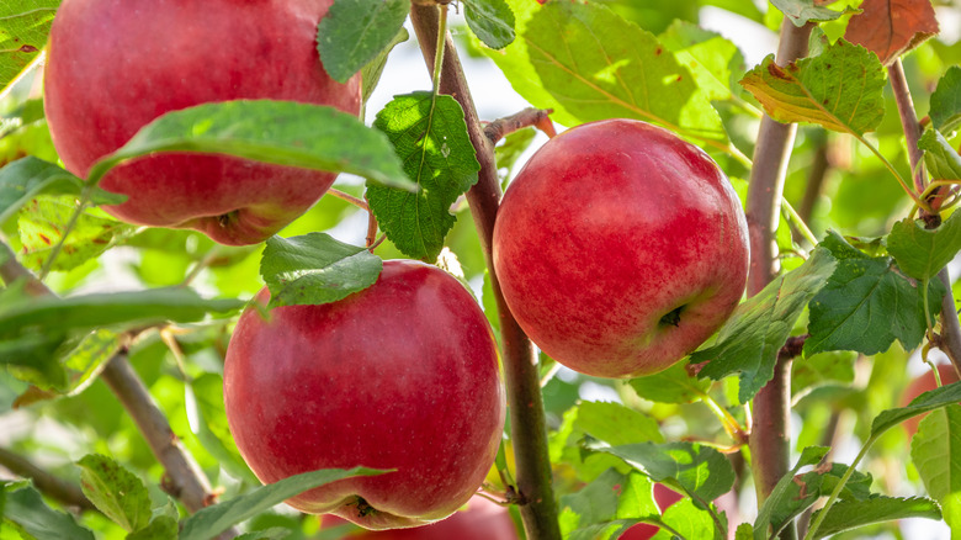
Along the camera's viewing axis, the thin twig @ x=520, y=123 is 17 inches out.
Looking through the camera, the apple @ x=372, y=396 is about 15 inches away.
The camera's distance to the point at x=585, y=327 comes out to 16 inches.
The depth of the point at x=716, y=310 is 16 inches.
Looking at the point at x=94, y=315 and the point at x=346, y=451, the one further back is the point at x=346, y=451.
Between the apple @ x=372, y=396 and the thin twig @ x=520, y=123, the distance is 4 inches.
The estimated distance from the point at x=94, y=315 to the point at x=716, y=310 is 8 inches.
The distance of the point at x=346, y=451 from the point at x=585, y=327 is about 3 inches.
